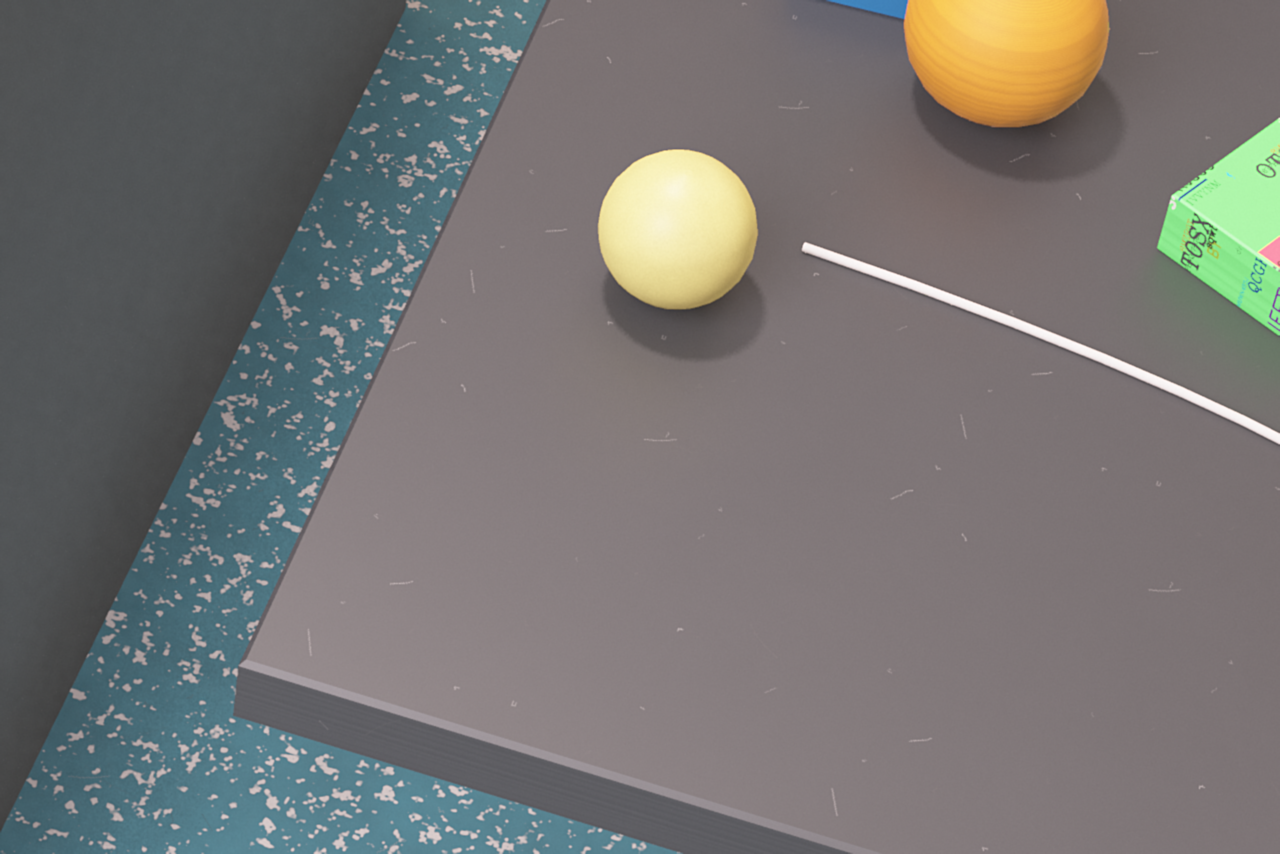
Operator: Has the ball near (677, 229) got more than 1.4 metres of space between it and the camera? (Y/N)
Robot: Y
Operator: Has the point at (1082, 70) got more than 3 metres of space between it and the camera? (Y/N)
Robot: N
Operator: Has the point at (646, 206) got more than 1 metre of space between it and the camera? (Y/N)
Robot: Y
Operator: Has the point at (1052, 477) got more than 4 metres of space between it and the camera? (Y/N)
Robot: N
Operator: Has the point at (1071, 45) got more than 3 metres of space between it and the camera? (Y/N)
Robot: N
